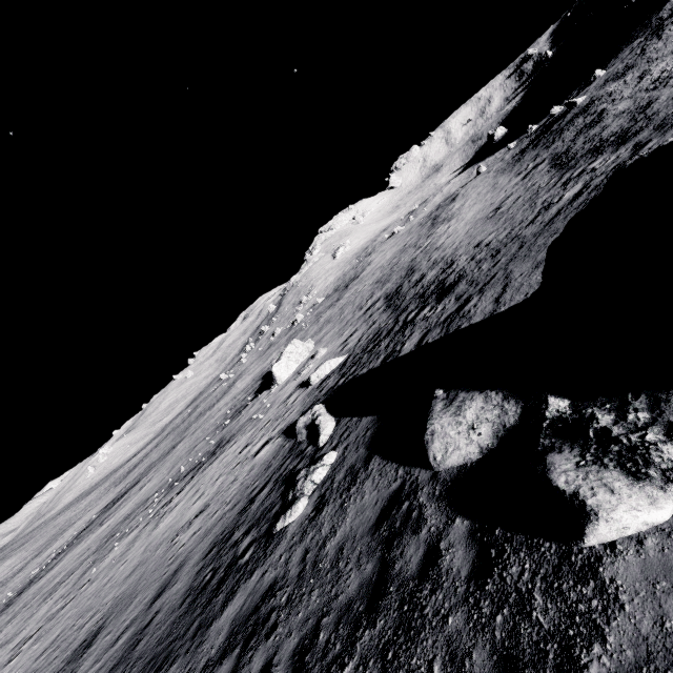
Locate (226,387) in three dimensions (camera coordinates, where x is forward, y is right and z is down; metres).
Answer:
(63.56, -20.76, 9.63)

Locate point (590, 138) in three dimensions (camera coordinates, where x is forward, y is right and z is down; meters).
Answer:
(25.20, 19.02, -14.85)

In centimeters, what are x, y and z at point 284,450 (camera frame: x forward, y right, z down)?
(1672, -259, 567)

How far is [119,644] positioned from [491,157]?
87609 mm

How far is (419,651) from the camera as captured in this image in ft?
15.1

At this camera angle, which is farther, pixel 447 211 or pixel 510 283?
pixel 447 211

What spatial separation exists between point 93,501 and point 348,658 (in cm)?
6752

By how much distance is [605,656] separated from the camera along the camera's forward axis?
323cm

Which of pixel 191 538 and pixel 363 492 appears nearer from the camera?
pixel 363 492

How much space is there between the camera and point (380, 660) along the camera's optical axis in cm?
490

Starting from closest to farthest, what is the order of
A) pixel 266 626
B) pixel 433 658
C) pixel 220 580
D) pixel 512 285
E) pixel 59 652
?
1. pixel 433 658
2. pixel 266 626
3. pixel 220 580
4. pixel 512 285
5. pixel 59 652

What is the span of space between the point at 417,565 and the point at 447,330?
9.34 metres

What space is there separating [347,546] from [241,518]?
7.77 m

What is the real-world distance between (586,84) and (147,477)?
79.9m

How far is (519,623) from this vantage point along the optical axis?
397 cm

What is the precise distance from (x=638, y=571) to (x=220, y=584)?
11068 mm

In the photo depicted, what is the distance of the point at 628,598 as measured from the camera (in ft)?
11.2

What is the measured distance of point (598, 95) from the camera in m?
34.3

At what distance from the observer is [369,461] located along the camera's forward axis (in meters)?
9.71

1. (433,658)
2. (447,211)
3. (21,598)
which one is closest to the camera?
(433,658)

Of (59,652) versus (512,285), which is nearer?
(512,285)

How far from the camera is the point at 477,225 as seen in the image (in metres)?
28.5

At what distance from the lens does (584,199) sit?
14758mm
